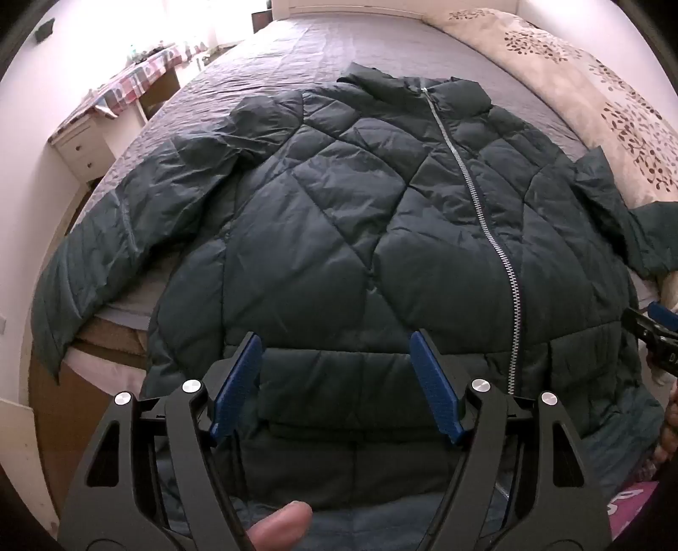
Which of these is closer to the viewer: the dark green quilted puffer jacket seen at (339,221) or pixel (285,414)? The nearer to the camera, of the dark green quilted puffer jacket seen at (339,221) and pixel (285,414), is pixel (285,414).
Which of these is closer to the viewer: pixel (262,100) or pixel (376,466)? The nearer to the camera, of pixel (262,100) and pixel (376,466), is pixel (376,466).
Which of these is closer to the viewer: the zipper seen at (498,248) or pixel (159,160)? The nearer to the camera, of the zipper seen at (498,248) and pixel (159,160), is the zipper seen at (498,248).
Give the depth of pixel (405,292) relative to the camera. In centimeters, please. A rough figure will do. In camera coordinates, pixel (405,292) has a depth of 17 cm.
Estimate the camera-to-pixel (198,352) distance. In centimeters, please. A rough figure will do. The range from the camera to pixel (198,352) is 15 cm.
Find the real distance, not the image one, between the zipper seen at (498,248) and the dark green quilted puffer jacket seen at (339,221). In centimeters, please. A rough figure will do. The 3D distance between the zipper seen at (498,248) and the dark green quilted puffer jacket seen at (339,221) comes to 14 cm.
